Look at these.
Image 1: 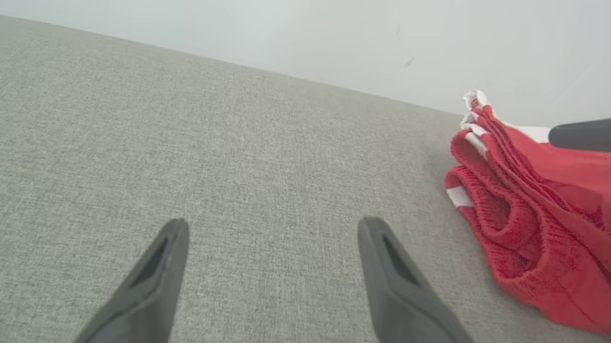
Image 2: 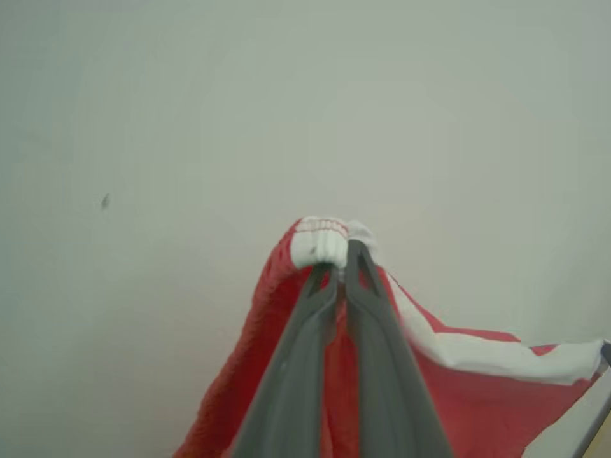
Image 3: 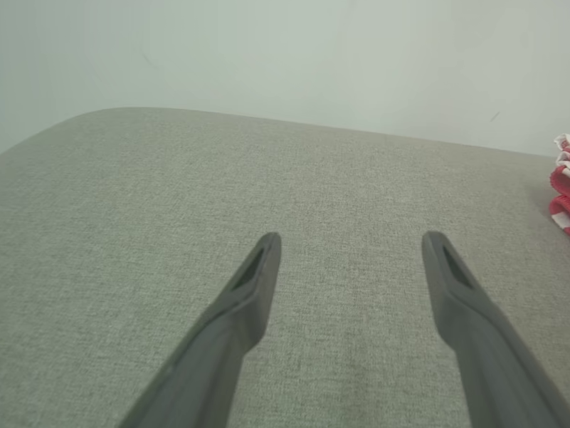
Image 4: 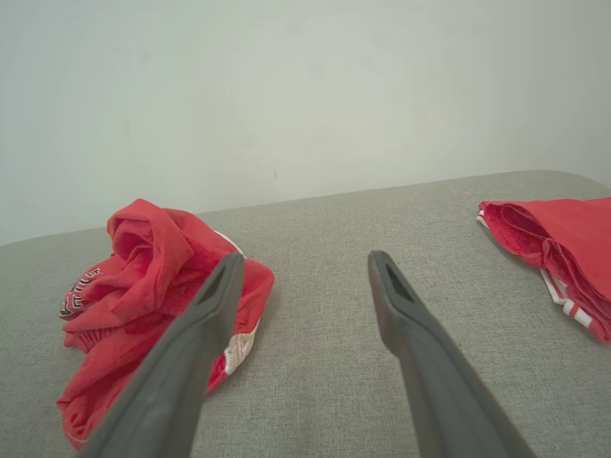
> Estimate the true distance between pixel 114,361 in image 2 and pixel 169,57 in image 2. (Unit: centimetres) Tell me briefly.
They're about 23.6 cm apart.
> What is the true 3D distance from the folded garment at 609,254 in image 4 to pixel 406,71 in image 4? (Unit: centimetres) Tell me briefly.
approx 46.6 cm
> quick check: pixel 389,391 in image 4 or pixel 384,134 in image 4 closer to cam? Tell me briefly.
Closer: pixel 389,391 in image 4
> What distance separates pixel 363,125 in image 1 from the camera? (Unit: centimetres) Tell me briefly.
Approximately 36.8 cm.
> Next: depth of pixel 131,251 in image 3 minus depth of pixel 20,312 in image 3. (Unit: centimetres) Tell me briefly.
Around 3.4 cm, I think.
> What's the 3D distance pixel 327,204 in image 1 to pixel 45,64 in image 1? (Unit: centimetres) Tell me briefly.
I get 25.0 cm.
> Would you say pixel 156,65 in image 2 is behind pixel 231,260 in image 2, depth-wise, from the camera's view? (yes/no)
no
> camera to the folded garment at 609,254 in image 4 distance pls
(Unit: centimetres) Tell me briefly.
Its depth is about 21.0 cm.
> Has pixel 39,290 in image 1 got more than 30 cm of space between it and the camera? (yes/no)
no
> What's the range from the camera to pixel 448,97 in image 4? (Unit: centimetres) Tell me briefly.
Estimated at 57.7 cm.
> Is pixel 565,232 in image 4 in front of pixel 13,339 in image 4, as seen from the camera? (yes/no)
yes
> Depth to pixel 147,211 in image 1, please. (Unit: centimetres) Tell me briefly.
About 21.5 cm.
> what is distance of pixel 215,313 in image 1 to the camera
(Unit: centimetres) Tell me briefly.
Roughly 18.1 cm.
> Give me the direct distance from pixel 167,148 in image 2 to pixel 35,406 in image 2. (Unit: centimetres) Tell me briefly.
The distance is about 21.8 cm.
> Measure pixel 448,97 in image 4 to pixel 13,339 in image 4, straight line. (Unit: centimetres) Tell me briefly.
My estimate is 70.8 cm.
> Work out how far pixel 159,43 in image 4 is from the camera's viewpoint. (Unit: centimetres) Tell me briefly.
57.3 cm or so.
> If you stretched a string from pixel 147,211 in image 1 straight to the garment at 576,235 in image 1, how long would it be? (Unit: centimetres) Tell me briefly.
Roughly 22.9 cm in a straight line.
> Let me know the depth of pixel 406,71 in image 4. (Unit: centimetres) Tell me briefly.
Its depth is about 56.6 cm.
